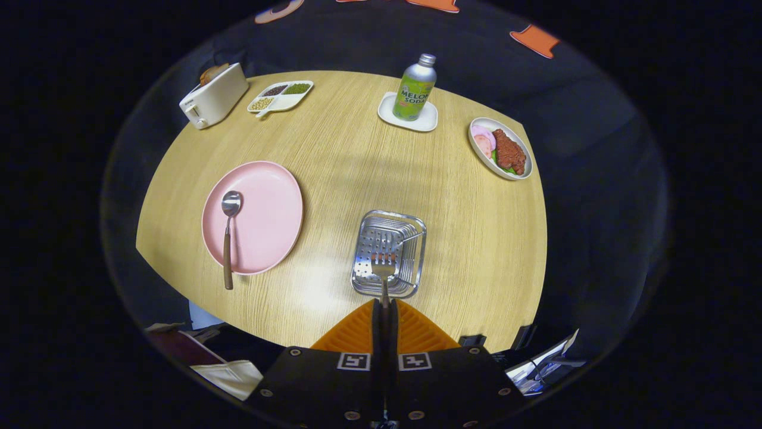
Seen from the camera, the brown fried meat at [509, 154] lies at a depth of 14.0 inches.
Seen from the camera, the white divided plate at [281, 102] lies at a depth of 12.5 inches.
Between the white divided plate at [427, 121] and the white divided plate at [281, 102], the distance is 13.6 inches.
